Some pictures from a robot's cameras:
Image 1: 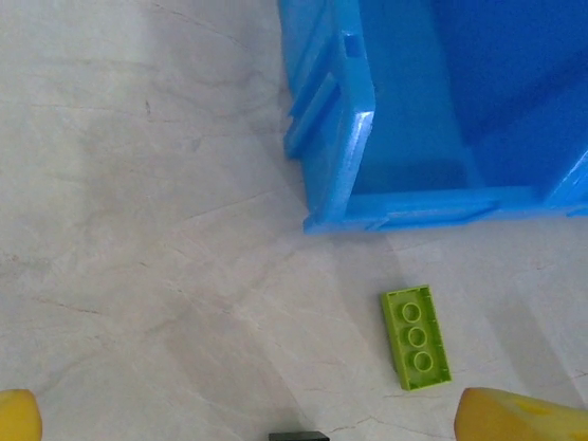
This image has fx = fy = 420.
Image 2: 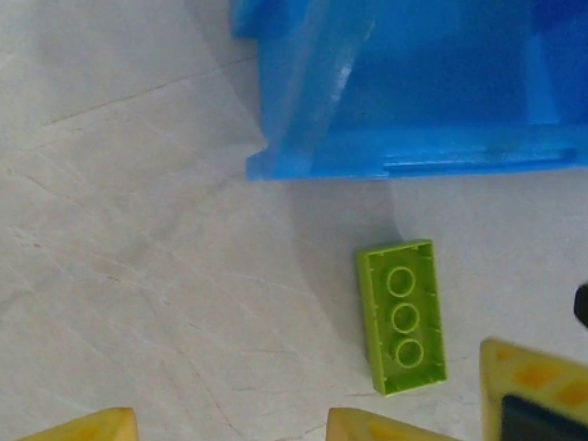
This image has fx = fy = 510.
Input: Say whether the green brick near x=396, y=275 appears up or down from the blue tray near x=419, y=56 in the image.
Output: down
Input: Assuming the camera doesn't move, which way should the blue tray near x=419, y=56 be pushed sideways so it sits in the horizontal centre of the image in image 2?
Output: left
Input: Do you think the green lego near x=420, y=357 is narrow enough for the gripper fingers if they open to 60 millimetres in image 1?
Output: yes
